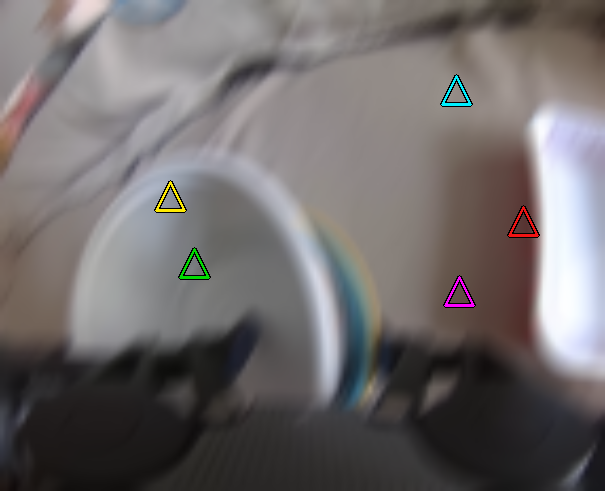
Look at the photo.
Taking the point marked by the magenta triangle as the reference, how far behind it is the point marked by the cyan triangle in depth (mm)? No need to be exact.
70
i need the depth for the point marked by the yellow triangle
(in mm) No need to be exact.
129
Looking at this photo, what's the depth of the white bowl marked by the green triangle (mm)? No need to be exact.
157
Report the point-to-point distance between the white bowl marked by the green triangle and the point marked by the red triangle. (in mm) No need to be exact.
211
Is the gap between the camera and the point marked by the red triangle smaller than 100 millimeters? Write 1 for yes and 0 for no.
0
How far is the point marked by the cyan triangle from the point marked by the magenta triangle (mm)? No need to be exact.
200
